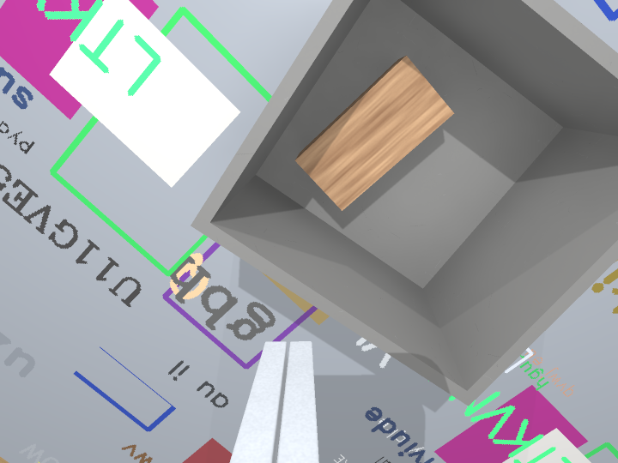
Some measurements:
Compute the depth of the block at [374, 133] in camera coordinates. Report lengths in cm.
approximately 19.3 cm
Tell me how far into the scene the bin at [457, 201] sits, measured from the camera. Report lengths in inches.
approximately 8.9 in
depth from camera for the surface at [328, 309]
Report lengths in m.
approximately 0.154 m
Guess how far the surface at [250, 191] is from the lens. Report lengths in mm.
approximately 200 mm
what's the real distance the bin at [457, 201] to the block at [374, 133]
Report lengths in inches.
approximately 2.5 in
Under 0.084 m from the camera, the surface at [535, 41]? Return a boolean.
false
